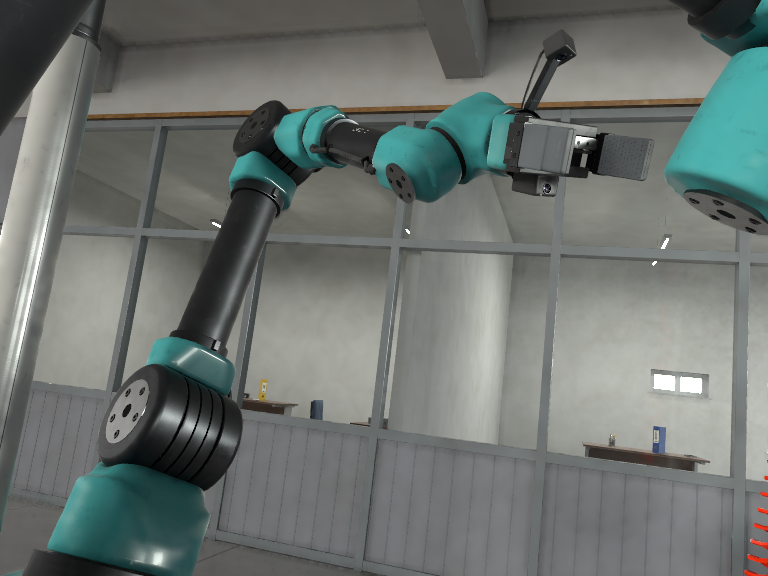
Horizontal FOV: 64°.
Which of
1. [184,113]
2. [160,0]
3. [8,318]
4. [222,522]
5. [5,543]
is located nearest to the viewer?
[8,318]

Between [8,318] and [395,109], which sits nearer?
[8,318]

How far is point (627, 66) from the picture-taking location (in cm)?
382.5

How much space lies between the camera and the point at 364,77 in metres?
4.35

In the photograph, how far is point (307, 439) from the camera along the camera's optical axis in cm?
398.5

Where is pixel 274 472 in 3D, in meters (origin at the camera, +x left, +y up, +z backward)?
(0.711, -1.198, -4.010)

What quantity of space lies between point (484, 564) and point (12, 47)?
146.90 inches

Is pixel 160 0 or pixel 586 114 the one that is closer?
pixel 586 114

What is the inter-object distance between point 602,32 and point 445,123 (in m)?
3.78

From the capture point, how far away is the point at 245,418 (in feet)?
13.53

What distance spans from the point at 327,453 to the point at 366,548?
2.012 ft

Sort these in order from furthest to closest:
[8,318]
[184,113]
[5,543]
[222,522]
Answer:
[184,113], [222,522], [5,543], [8,318]

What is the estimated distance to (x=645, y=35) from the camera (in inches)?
150.79

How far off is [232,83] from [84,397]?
8.462 feet

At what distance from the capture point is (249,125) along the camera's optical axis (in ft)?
3.17

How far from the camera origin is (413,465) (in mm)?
3760

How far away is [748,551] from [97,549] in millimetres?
3539

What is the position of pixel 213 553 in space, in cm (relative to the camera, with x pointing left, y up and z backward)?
(103.4, -160.9, -374.3)

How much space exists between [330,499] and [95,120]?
3543 mm

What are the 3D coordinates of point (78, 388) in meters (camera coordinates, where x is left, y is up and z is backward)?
(2.252, -0.741, -4.552)

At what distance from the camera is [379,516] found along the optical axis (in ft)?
12.35

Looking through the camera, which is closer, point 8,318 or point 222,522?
point 8,318

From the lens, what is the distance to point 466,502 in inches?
143.06
